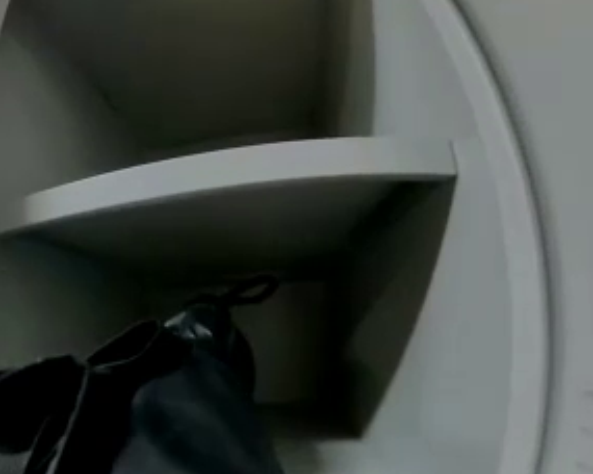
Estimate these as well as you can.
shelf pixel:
(227, 183)
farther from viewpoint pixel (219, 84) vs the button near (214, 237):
No button visible.
